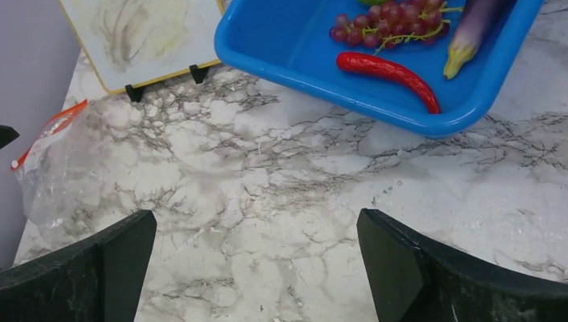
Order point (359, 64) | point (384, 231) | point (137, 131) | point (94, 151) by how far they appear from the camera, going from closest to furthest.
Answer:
point (384, 231) → point (359, 64) → point (137, 131) → point (94, 151)

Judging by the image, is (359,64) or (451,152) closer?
(451,152)

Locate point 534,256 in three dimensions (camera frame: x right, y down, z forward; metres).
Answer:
(0.239, 0.091, 0.333)

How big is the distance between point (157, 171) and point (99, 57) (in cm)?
24.1

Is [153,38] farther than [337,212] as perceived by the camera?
Yes

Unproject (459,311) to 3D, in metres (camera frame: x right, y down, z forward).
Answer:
(0.037, 0.031, 0.072)

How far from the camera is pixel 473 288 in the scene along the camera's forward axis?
6.8 centimetres

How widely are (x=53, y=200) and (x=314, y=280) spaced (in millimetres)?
575

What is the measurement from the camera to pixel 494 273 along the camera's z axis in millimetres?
79

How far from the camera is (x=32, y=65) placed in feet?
2.408

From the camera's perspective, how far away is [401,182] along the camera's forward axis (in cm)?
40.3

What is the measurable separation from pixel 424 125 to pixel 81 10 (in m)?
0.589

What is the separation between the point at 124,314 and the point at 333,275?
0.326 meters

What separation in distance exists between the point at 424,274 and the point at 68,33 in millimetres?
953

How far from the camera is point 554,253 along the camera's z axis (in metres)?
0.327

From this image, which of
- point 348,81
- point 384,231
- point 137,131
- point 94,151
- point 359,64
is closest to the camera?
point 384,231

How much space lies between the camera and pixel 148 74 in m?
0.598

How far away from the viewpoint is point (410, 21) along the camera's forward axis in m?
0.409

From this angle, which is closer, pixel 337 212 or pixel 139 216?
pixel 139 216

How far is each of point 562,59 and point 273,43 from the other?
32.8 centimetres

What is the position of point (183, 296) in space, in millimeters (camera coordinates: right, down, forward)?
(-146, 195, 487)

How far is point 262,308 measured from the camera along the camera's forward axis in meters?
0.433

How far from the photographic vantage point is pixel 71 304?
8.2 cm
